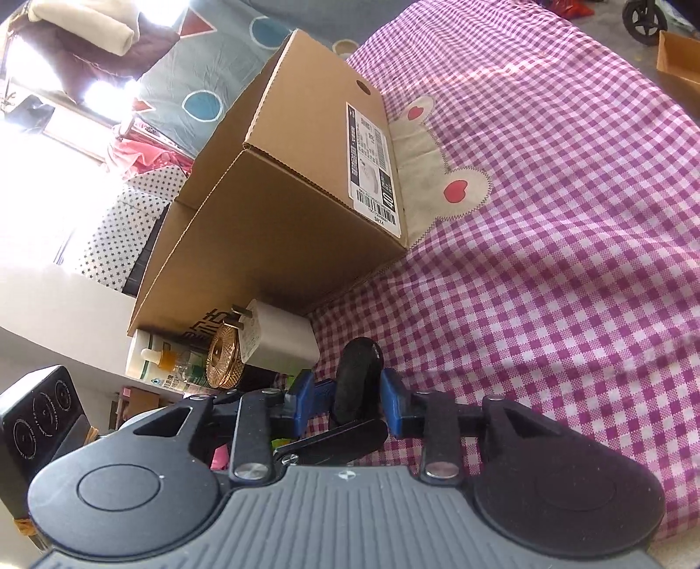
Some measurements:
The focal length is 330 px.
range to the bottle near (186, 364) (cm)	26.0
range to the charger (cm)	19.0
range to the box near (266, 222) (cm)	15.5
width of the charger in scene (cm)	5.3
